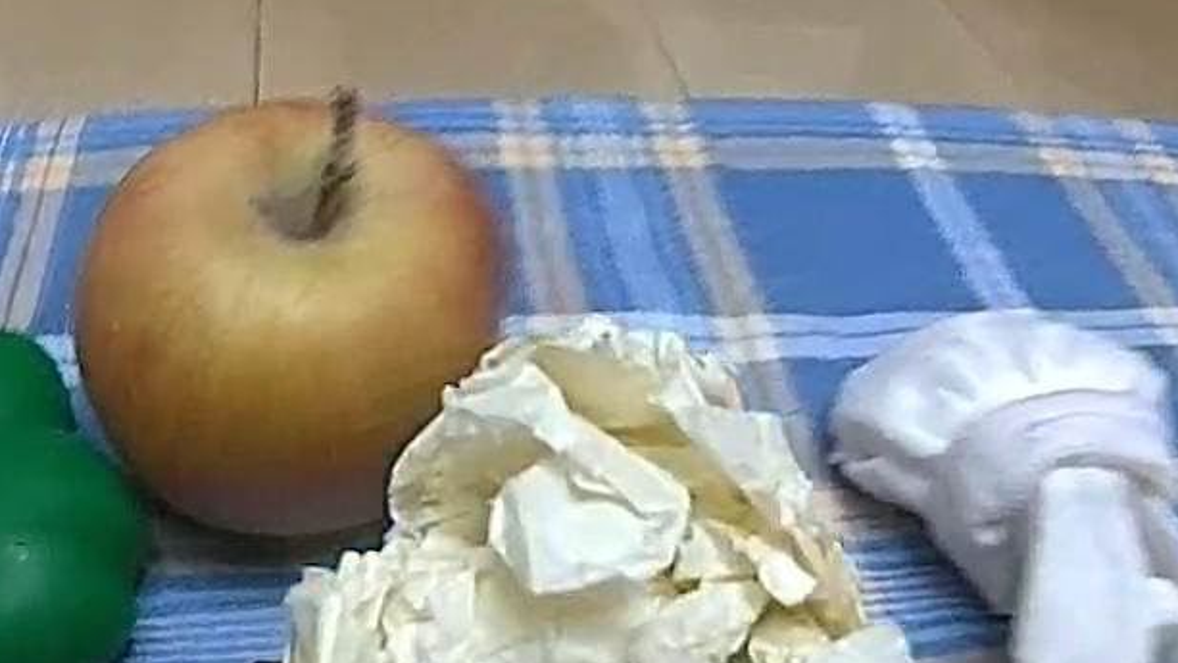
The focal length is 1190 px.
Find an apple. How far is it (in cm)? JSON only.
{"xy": [293, 337], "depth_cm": 15.9}
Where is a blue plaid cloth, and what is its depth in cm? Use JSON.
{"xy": [984, 233], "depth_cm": 28.0}
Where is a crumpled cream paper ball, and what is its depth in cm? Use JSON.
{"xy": [600, 658], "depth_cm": 9.8}
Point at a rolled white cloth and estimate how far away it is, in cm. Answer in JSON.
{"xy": [1042, 483], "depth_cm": 17.5}
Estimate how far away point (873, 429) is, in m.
0.20
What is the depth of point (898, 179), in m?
0.29
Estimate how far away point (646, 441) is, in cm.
11.1
